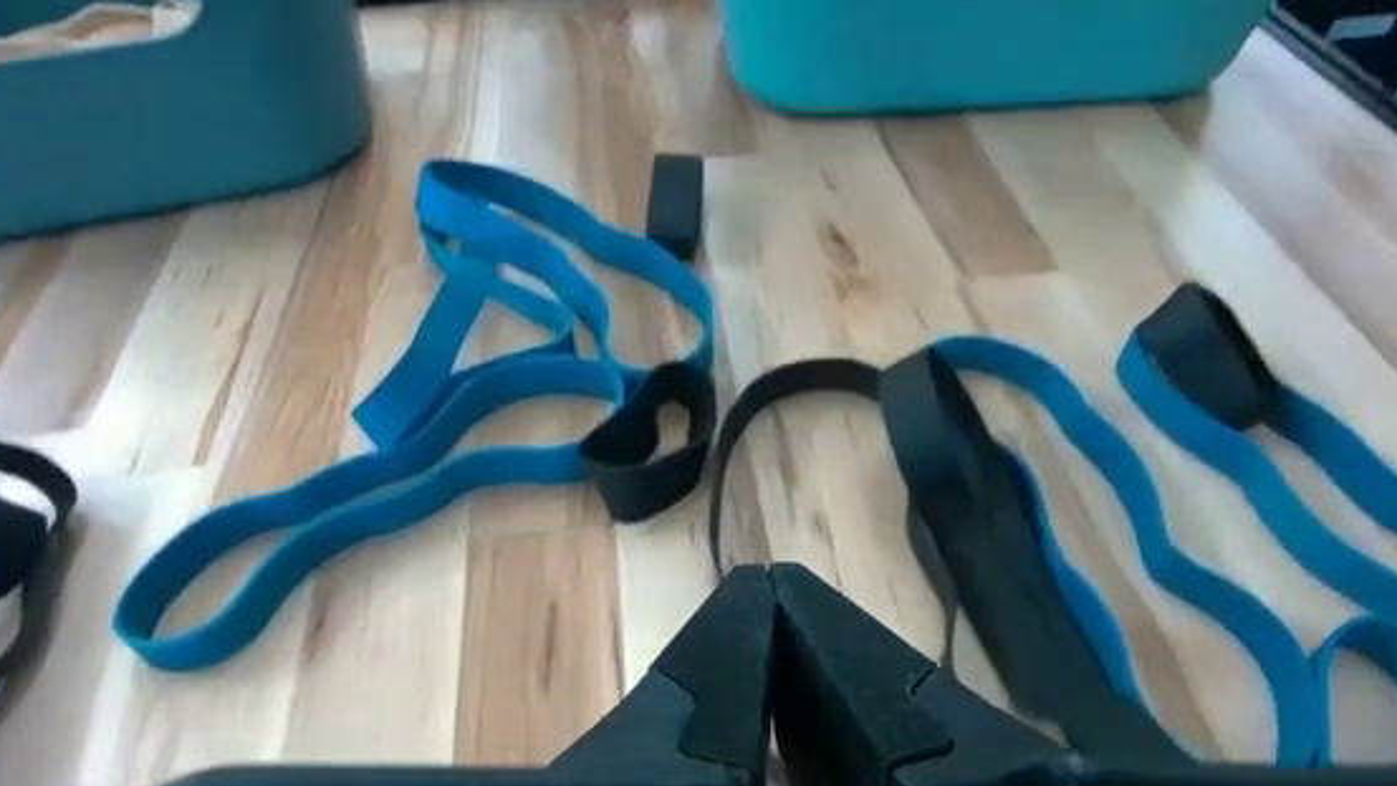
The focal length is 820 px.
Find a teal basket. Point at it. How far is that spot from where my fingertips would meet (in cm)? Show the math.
Where the fingertips would meet: at (776, 605), depth ≈ 11.0 cm
Teal basket: at (827, 54), depth ≈ 35.7 cm
Forward = object depth - fingertip depth = 35.7 - 11.0 = 24.7 cm
Right of the fingertips ≈ 4.6 cm
Down from the fingertips ≈ -19.8 cm
Total distance = √(forward² + right² + down²) = √(24.7² + 4.6² + (-19.8)²) = 32.0 cm
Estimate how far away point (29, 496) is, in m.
0.257
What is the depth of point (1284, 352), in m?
0.279
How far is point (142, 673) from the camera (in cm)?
21.8
